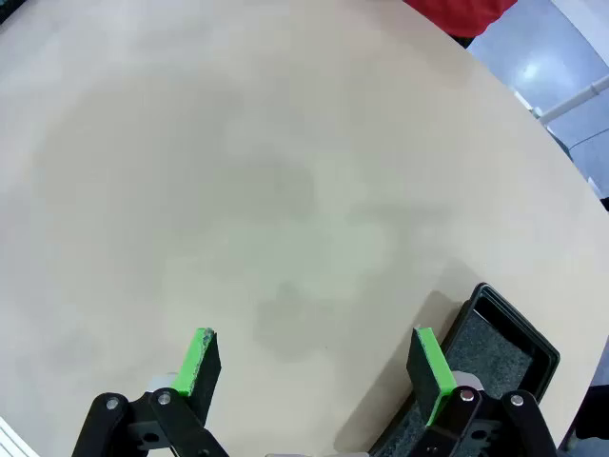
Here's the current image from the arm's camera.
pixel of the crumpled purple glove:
Not visible
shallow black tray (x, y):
(500,347)
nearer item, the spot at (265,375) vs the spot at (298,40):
The spot at (265,375)
